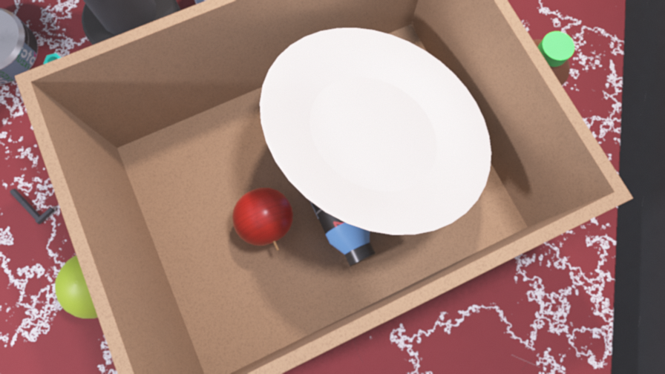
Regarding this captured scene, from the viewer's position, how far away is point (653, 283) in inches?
21.32

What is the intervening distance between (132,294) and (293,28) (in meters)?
0.29

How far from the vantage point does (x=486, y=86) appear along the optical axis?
19.25 inches

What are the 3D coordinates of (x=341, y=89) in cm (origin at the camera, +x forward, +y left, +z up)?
(47.0, -0.8, 9.5)

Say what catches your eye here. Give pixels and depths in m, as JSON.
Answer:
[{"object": "plate", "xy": [375, 131], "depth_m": 0.458}, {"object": "hex key", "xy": [30, 208], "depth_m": 0.531}]

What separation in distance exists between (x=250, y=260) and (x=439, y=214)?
0.22 m

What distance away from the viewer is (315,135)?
437 mm

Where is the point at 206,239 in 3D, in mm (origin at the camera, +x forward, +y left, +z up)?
(528, 138, -57)

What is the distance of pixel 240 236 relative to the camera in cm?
48.9

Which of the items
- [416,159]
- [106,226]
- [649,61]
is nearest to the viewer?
[106,226]

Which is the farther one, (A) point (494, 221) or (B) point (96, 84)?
(A) point (494, 221)

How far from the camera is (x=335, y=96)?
46.5 cm

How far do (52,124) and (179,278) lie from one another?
0.20 m

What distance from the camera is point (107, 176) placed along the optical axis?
474 mm

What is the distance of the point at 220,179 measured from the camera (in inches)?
21.45

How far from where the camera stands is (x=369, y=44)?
0.49m

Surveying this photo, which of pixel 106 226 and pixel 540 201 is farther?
pixel 540 201

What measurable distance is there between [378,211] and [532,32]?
35.4 cm
